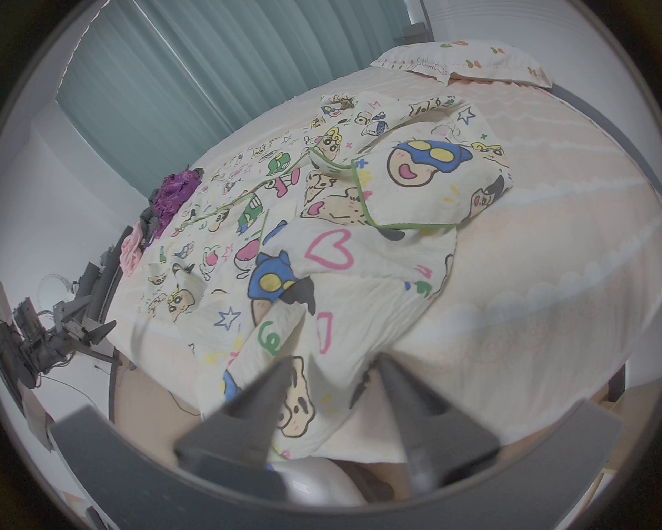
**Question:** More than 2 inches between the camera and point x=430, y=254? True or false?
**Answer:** True.

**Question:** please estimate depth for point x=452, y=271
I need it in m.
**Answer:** 0.094 meters.

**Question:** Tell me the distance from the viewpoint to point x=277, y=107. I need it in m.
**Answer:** 0.838 meters.

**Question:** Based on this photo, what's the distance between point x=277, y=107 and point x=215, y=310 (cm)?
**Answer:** 123.9 centimeters.

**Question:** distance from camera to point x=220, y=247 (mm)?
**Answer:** 204 millimeters.

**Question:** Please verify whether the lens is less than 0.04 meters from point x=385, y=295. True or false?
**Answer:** False.

